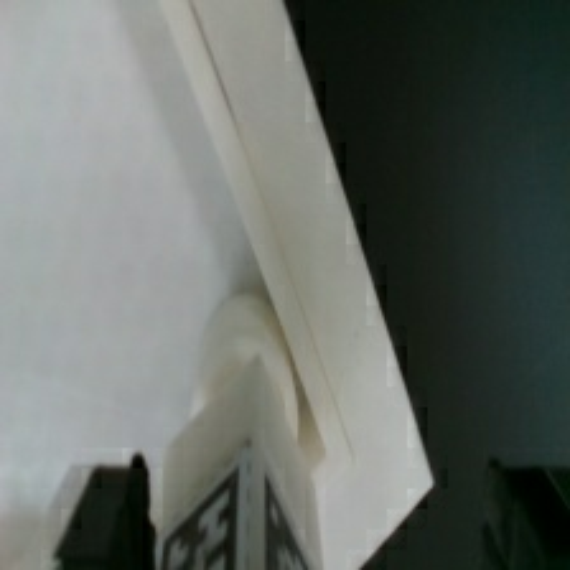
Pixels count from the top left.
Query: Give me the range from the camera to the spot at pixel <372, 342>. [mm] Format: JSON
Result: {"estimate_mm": 124}
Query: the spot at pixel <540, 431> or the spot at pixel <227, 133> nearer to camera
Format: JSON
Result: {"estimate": "spot at pixel <227, 133>"}
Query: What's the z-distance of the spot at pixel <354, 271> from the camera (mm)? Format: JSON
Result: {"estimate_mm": 119}
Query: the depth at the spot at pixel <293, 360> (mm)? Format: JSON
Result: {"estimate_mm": 122}
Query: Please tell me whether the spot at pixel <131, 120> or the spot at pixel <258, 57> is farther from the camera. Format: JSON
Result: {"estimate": "spot at pixel <131, 120>"}
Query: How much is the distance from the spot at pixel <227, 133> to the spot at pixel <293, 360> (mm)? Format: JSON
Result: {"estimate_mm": 42}
